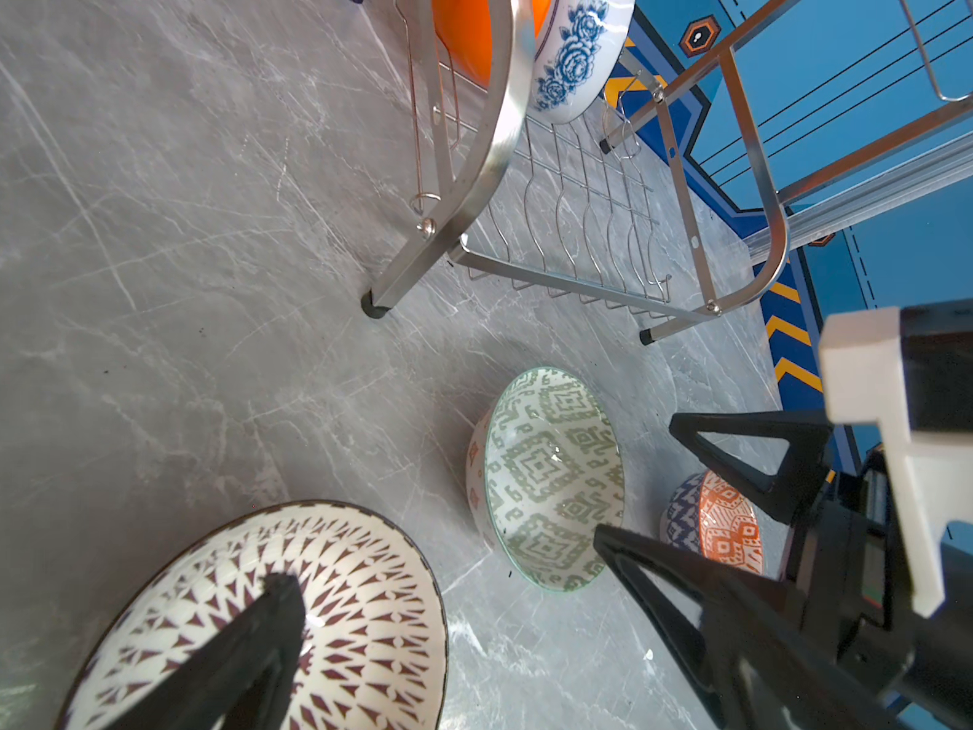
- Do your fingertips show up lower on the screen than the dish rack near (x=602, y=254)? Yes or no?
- yes
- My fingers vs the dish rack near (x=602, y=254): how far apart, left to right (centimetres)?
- 10.7 centimetres to the right
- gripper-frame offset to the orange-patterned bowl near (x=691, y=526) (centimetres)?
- 15.1 centimetres to the right, then 17.2 centimetres down, then 17.8 centimetres forward
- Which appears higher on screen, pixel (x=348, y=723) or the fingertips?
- the fingertips
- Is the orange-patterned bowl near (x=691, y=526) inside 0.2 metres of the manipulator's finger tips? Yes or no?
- no
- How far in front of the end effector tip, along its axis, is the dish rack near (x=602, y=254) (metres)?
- 0.381 metres
